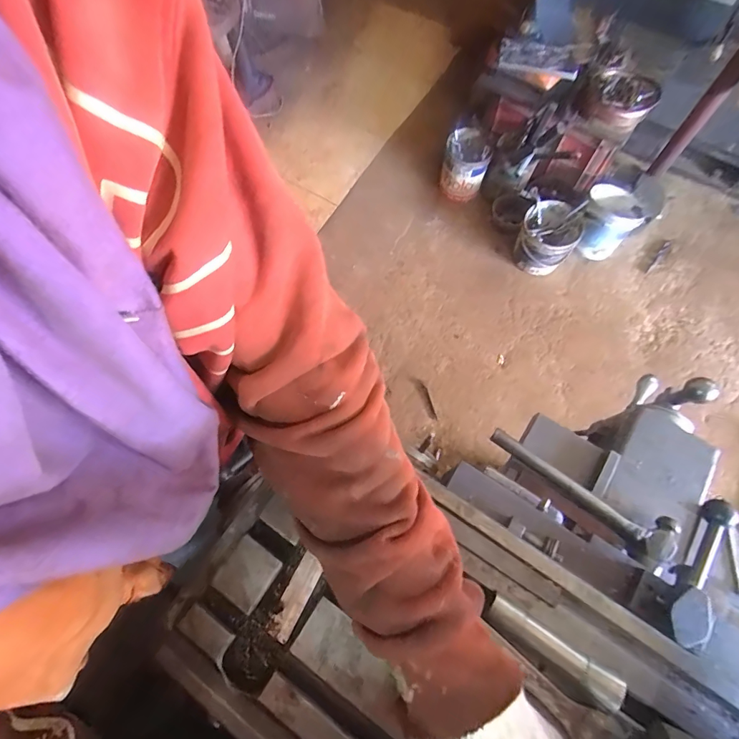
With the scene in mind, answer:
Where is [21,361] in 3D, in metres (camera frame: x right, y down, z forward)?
(-0.125, -0.003, 0.146)

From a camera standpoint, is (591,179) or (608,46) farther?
(591,179)

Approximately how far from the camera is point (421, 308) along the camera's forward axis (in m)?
1.425

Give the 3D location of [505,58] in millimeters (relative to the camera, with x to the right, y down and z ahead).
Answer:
(420, -958, 1257)

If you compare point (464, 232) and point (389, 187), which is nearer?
point (464, 232)

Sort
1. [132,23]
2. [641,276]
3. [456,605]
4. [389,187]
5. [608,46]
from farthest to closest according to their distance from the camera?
1. [389,187]
2. [641,276]
3. [608,46]
4. [456,605]
5. [132,23]

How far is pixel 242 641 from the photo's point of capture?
0.357m

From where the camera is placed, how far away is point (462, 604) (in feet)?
0.829

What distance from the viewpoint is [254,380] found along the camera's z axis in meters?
0.254

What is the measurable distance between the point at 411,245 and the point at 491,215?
1.117ft

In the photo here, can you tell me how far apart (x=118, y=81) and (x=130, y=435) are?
148 millimetres

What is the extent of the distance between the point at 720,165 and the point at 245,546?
6.157 ft

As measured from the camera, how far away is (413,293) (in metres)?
1.445

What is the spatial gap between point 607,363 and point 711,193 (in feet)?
2.443

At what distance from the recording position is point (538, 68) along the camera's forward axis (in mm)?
1264

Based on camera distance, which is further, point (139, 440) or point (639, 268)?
point (639, 268)

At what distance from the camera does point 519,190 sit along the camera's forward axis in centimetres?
137.7

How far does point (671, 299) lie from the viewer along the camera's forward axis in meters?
1.374

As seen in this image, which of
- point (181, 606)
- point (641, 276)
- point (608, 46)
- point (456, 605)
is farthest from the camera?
point (641, 276)

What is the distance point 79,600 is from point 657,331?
158.7cm

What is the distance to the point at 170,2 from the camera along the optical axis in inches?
5.62

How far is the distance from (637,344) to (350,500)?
139.2cm

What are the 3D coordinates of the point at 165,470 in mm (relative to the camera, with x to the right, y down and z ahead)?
(-131, 65, 262)
